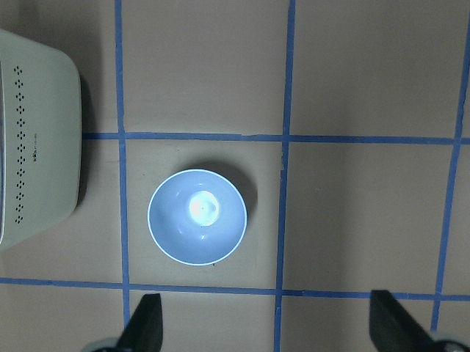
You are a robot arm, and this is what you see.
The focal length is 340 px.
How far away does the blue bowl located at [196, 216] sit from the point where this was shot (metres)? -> 0.491
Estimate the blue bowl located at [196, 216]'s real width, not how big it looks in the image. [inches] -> 5.2
